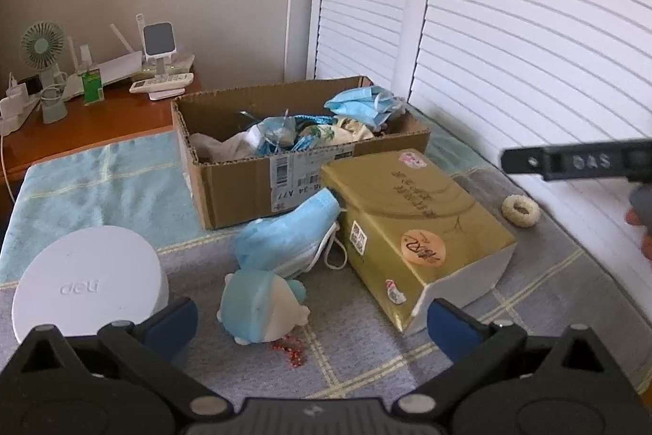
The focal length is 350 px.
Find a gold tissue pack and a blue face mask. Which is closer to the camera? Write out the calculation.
Gold tissue pack: pixel (412, 231), depth ~ 21.9 cm
Blue face mask: pixel (286, 233), depth ~ 24.3 cm
Depths: 21.9 < 24.3
Closer: gold tissue pack
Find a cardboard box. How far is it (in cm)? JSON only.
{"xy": [241, 188], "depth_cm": 27.2}
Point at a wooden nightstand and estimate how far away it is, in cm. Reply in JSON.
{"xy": [80, 136], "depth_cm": 51.7}
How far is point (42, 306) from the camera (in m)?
0.144
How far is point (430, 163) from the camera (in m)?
0.287
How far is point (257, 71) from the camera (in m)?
0.959
